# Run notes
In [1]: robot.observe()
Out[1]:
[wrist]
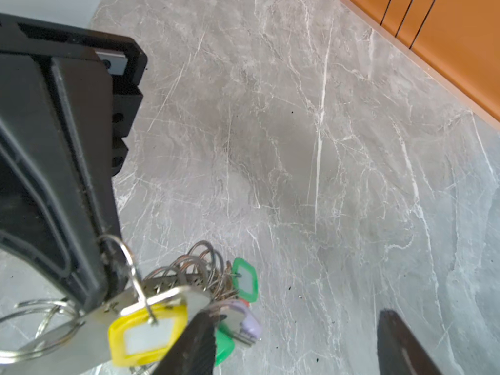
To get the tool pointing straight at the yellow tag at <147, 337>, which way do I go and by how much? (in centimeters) That's 4.1 cm left and 0.3 cm down.
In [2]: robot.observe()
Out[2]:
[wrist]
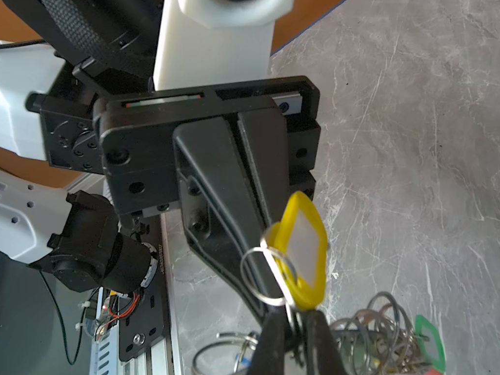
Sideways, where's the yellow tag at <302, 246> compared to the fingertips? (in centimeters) About 0.4 cm right.
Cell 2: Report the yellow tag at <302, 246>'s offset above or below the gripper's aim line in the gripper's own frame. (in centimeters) That's 0.8 cm up, gripper frame.
